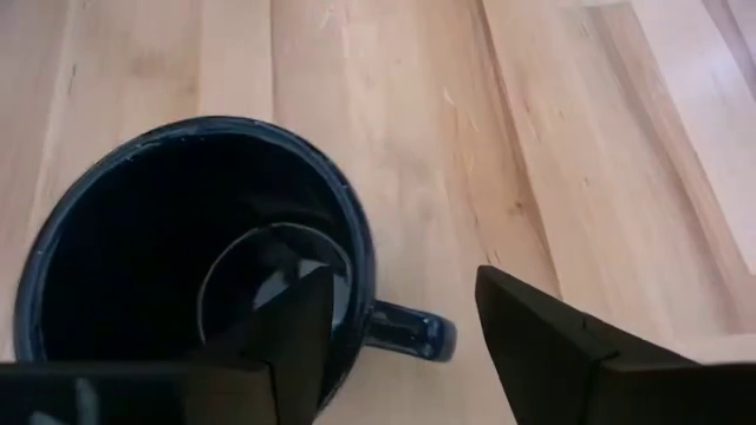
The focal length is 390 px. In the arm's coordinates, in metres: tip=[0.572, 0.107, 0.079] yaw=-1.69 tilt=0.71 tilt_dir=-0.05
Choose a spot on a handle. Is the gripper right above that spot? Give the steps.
Handle: at (406, 331)
Spot straight below the gripper: (409, 311)
Offset right in the picture ≈ -0.002 m
Offset up in the picture ≈ -0.012 m
Picture right, in the arm's axes = (cos(yaw), sin(yaw)) = (cos(-1.69), sin(-1.69)) = (-0.119, -0.993)
Picture up, in the arm's axes = (-sin(yaw), cos(yaw)) = (0.993, -0.119)
Move = offset right * picture right + offset up * picture up = -0.002 * (-0.119, -0.993) + (-0.012) * (0.993, -0.119) = (-0.012, 0.003) m
Goal = tip + move = (0.572, 0.107) + (-0.012, 0.003) = (0.560, 0.110) m
Length of the move = sqrt((-0.012)^2 + 0.003^2) = 0.012 m
Lined up (within 0.02 m)? 0.012 < 0.02, so yes
